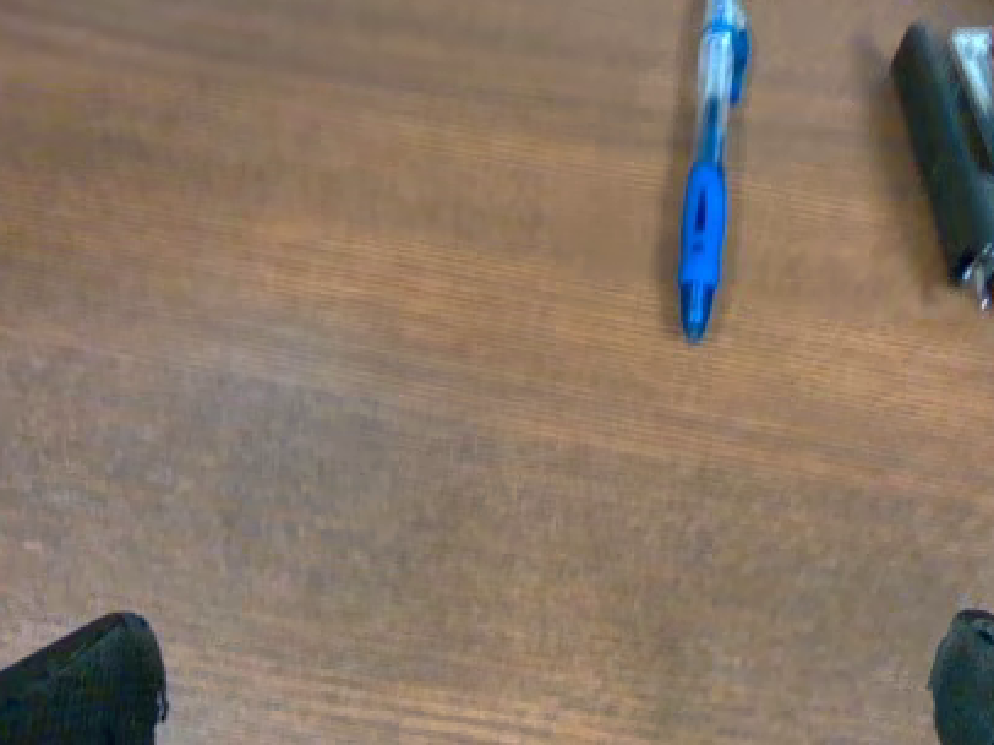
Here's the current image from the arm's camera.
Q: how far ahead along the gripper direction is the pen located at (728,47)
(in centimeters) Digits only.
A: 20.3
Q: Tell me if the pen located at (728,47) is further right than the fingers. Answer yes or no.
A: yes
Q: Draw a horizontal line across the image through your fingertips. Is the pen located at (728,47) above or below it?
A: above
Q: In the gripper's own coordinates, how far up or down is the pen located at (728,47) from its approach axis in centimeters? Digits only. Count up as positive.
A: 5.3
